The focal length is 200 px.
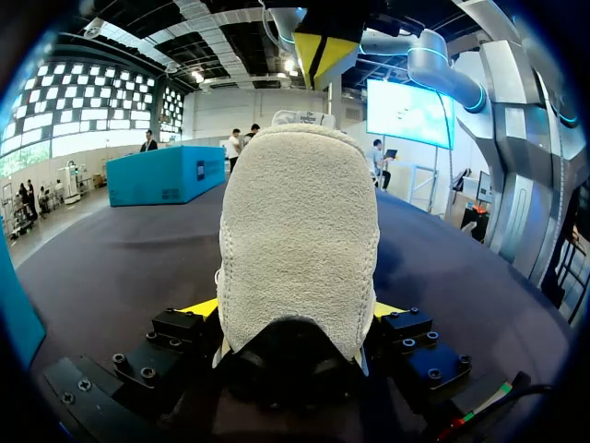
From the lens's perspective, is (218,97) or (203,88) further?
(218,97)

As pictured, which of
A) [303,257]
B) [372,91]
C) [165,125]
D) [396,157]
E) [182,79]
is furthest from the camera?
[165,125]

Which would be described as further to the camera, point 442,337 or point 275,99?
point 275,99

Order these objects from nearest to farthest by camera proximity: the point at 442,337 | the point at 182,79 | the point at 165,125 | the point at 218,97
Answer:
the point at 442,337 → the point at 182,79 → the point at 165,125 → the point at 218,97

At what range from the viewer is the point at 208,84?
4.728 metres

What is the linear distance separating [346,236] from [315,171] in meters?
0.027

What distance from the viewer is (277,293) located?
0.223ft

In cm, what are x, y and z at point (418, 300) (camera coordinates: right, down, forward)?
(11.8, 7.1, 14.8)

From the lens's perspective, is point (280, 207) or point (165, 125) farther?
point (165, 125)

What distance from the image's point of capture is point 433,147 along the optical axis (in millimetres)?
2535

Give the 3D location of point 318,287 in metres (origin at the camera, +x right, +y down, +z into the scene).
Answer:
(0.009, 0.022, 0.068)

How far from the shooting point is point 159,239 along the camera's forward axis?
238 millimetres

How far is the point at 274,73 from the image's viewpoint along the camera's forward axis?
4651 millimetres

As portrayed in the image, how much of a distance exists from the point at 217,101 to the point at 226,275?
24.451 ft

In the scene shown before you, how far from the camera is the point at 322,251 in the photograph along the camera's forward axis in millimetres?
69

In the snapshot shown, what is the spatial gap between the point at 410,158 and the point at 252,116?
5166 millimetres

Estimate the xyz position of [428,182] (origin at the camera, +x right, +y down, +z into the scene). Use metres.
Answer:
(2.310, -0.750, 2.711)

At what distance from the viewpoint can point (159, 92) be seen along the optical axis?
12.281 ft

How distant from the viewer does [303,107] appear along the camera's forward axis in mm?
5765

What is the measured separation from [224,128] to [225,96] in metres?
1.242

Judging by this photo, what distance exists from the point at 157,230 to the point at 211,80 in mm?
6657

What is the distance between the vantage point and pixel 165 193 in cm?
40.2

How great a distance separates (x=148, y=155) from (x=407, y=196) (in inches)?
150.38
